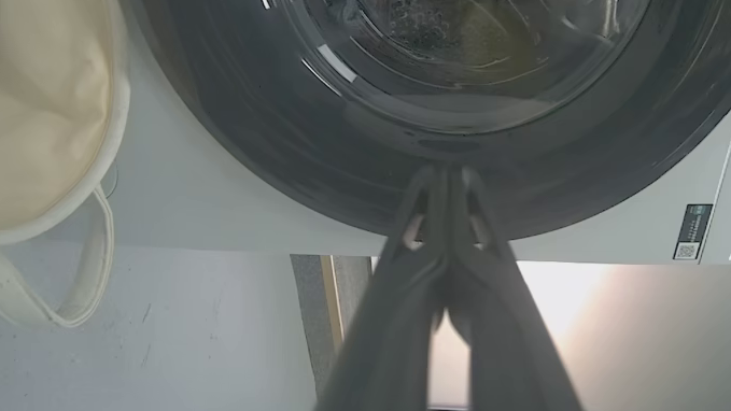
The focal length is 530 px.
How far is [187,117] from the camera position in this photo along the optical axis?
0.531m

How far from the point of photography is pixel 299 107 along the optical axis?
1.528ft

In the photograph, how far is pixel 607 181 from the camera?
0.419m

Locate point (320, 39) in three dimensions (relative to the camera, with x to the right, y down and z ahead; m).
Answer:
(-0.040, -0.144, 0.459)

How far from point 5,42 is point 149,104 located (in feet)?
0.388

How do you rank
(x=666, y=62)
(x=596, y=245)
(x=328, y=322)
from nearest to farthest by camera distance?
1. (x=666, y=62)
2. (x=596, y=245)
3. (x=328, y=322)

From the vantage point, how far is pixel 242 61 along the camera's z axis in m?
0.441

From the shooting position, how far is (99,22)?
44.6 cm

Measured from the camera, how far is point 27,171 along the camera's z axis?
15.61 inches

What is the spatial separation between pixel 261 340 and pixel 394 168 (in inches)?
40.06

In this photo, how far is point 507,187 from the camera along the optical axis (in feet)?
1.462

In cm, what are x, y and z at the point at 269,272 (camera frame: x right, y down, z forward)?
(-23.0, 16.0, 141.2)

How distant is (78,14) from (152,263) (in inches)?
21.72

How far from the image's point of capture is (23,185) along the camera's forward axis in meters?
0.392

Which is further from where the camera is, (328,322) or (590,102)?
(328,322)

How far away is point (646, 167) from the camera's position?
1.327 ft

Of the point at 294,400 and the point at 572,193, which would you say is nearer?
the point at 572,193

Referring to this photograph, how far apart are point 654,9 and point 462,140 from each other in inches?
7.41

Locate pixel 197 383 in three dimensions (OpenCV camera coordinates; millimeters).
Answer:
(-306, 326, 1116)

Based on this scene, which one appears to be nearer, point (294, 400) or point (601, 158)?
point (601, 158)

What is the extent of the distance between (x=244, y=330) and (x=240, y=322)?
0.037m

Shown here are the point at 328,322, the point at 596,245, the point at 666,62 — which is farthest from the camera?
the point at 328,322

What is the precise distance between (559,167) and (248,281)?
98.1 centimetres
